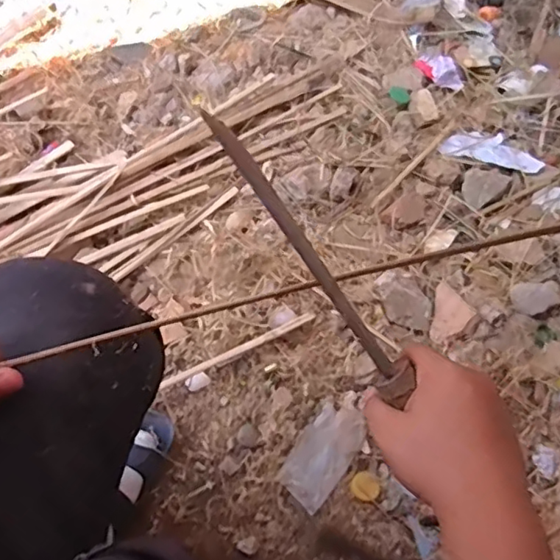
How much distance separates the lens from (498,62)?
1.149 meters

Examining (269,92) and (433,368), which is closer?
(433,368)

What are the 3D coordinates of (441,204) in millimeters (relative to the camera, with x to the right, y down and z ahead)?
(280, -132, 967)

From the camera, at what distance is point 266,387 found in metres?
0.830

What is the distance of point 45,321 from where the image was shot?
42.5 centimetres

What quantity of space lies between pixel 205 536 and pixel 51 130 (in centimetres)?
76.3

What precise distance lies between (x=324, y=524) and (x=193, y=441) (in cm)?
21.3

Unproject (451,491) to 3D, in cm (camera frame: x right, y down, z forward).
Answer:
(10.1, 12.4, 32.7)

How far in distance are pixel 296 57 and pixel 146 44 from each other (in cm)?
30.8

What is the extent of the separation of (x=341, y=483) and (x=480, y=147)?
0.658 m

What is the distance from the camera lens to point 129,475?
0.736 meters

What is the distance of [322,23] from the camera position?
1204 mm

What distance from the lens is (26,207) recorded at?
38.84 inches

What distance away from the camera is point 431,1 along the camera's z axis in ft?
3.851

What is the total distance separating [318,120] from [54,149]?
48.8 centimetres

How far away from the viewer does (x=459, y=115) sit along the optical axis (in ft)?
3.604

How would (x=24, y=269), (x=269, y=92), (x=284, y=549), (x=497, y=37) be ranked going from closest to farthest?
(x=24, y=269)
(x=284, y=549)
(x=269, y=92)
(x=497, y=37)

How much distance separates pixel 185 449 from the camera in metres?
0.800

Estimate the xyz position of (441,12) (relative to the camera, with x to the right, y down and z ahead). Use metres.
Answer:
(0.351, -0.581, 1.210)

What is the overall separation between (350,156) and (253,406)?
1.596ft

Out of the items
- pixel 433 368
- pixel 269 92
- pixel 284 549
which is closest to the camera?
pixel 433 368

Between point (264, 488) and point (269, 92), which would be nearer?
point (264, 488)
